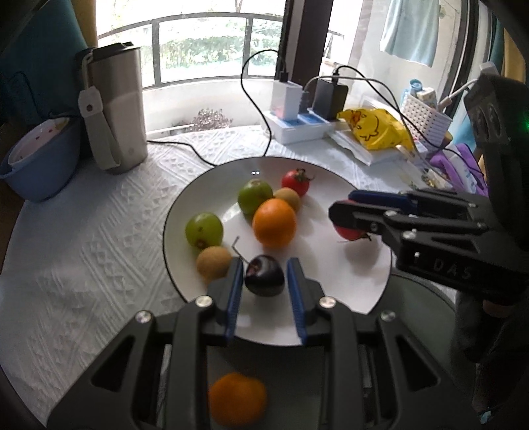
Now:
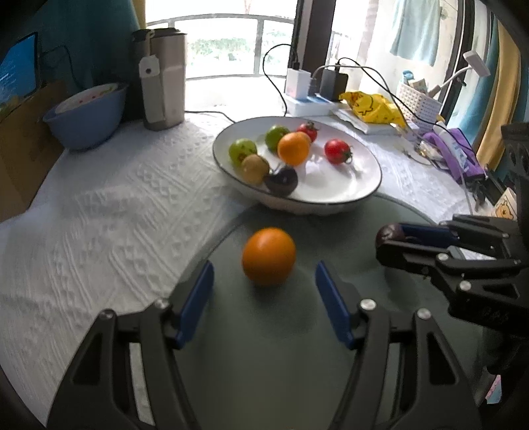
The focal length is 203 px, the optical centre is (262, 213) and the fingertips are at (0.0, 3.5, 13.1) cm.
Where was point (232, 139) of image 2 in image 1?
[190, 213]
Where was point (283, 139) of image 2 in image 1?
[260, 211]
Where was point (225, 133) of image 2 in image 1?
[184, 198]
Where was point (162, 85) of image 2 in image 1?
[110, 121]
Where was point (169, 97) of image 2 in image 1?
[123, 134]
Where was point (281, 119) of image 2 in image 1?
[261, 161]
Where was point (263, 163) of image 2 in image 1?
[227, 266]
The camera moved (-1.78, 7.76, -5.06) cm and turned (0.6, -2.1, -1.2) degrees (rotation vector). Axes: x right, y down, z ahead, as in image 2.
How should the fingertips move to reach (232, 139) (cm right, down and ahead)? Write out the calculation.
Same point in image 1: (190, 213)
Lens distortion: small
Corrected for the turn = (190, 213) rotated by (-0.6, 2.1, 1.2) degrees = (198, 214)
Shift in y = 214 - 139 = 75 px
Pixels from centre = 214 - 213 = 1 px
Depth = (focal length * move down - pixels from centre * move ahead) / shift = (203 * 7.76 - 1 * (-5.06)) / 75 = (1575.28 - (-5.06)) / 75 = 1580.34 / 75 = 21.1 cm
Right of the camera: about -3.4 cm
Down from the camera: about -8.1 cm
Offset = (right, down, depth) - fingertips = (-3.4, -8.1, 21.1) - (0.0, 3.5, 13.1) = (-3.4, -11.6, 8.0) cm
Between the fingers? no
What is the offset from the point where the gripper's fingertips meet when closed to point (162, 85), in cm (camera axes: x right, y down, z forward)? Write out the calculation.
Same point in image 1: (110, 121)
Lens distortion: too large to triangulate
Depth by eye: about 21.5 cm
Right of the camera: about -14.0 cm
Down from the camera: about -17.9 cm
Offset = (right, down, depth) - fingertips = (-14.0, -17.9, 21.5) - (0.0, 3.5, 13.1) = (-14.0, -21.4, 8.4) cm
Between the fingers? no
